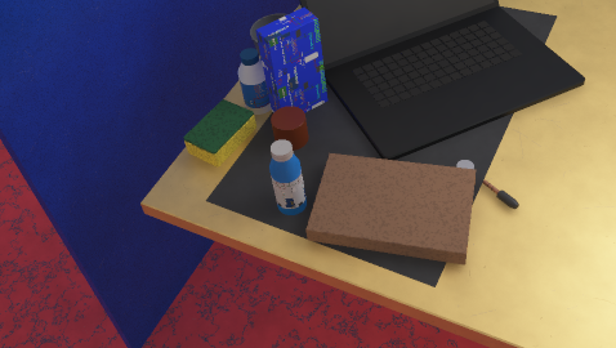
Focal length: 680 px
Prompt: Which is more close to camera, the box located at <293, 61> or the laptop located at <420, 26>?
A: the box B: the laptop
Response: A

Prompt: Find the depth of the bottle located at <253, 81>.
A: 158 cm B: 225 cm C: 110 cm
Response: C

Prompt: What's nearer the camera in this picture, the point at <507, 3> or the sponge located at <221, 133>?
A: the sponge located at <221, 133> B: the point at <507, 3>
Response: A

